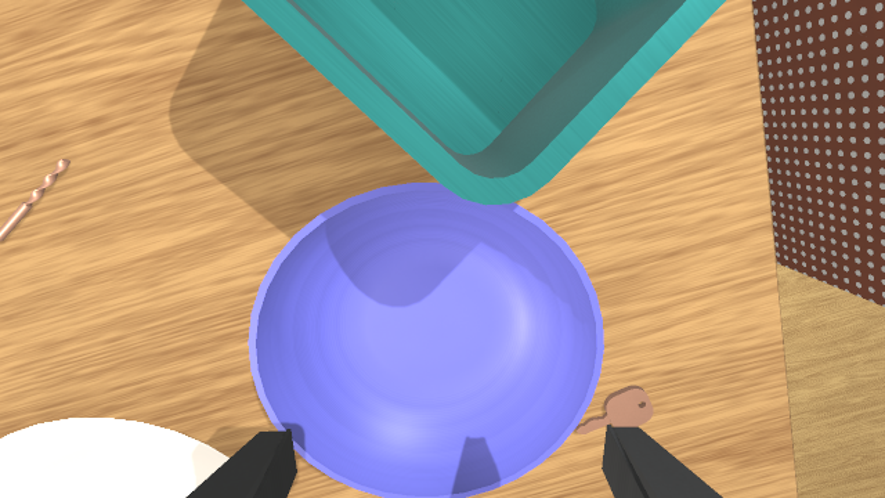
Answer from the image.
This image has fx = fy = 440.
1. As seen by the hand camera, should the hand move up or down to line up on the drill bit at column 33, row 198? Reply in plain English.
Should be up.
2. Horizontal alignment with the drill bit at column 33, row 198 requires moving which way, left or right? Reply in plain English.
Looks like left.
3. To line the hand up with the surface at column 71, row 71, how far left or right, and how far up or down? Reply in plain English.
6 in to the left and 4 in up.
